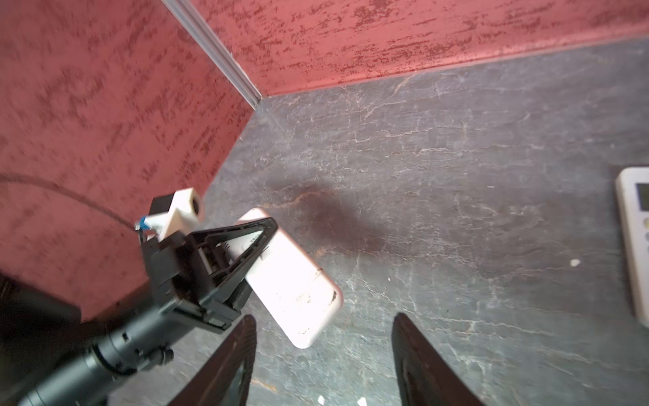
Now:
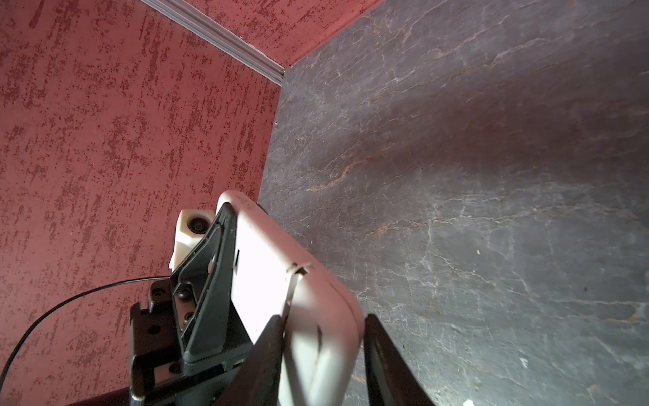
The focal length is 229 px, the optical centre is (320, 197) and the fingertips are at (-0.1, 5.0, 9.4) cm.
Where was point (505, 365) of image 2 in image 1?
[393, 366]
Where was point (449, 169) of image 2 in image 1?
[380, 215]
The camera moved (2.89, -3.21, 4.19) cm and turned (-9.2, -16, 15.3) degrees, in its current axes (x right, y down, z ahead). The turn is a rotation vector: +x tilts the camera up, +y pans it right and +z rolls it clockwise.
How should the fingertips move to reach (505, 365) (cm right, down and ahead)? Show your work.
Same point in image 1: (393, 366)
Lens distortion: small
Corrected for the turn = (393, 366) rotated by (9.2, 16, -15.3) degrees = (503, 302)
Parallax in y = 302 - 365 = -63 px
Pixels from centre = 302 - 197 = 105 px
Depth = (focal length * move down - pixels from centre * move ahead) / parallax = (229 * (-3.21) - 105 * 4.19) / (-63) = (-735.09 - 439.95) / (-63) = -1175.04 / (-63) = 18.7 cm
Right of the camera ≈ 15.2 cm
Down from the camera ≈ 12.9 cm
From the fingertips = (right, down, depth) - fingertips = (15.2, 12.9, 18.7) - (-0.1, 5.0, 9.4) = (15.3, 7.9, 9.3) cm
Between the fingers? no
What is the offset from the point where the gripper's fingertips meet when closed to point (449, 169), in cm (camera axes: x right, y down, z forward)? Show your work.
Same point in image 1: (380, 215)
Lens distortion: small, but non-square pixels can throw off triangulation
Depth by eye ≈ 24.5 cm
Right of the camera ≈ 13.8 cm
Down from the camera ≈ -2.8 cm
From the fingertips = (right, down, depth) - fingertips = (13.8, -2.8, 24.5) - (-0.1, 5.0, 9.4) = (13.9, -7.8, 15.1) cm
Between the fingers? no
